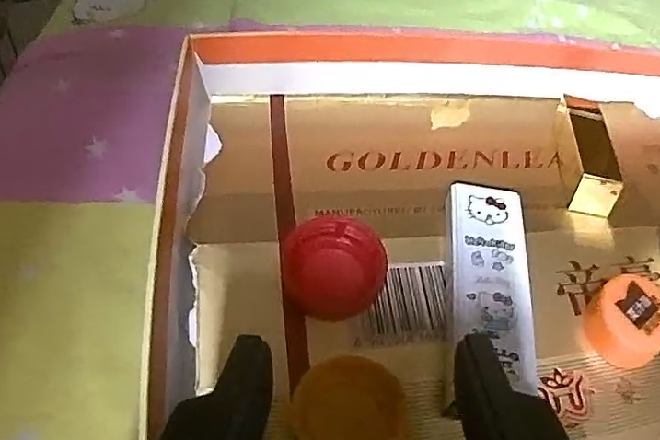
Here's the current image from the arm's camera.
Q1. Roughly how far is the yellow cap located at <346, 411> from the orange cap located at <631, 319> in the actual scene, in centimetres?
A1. Roughly 9.2 cm.

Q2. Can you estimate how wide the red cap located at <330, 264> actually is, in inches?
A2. Roughly 1.2 in.

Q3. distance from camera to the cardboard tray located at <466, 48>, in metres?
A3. Roughly 0.238 m.

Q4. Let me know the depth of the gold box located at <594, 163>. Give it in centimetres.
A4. Roughly 20.3 cm.

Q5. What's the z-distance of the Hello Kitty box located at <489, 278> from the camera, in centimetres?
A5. Roughly 16.6 cm.

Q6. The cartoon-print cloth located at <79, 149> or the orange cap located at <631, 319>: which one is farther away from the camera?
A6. The cartoon-print cloth.

